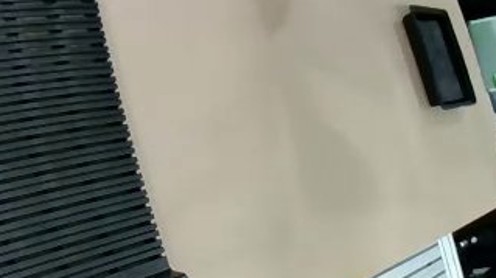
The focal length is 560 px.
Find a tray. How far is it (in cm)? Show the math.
Location: (439, 55)
Edges: (421, 7), (454, 106)
Span in pixels = √((454 − 421)² + (106 − 7)²) = 104 px
Real span ≈ 18.8 cm
Distance = focal length × real span / span in pixels = 560 × 18.8 / 104 = 101.2 cm
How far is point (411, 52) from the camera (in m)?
0.94
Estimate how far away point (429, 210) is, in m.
0.88
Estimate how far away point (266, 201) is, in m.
0.64
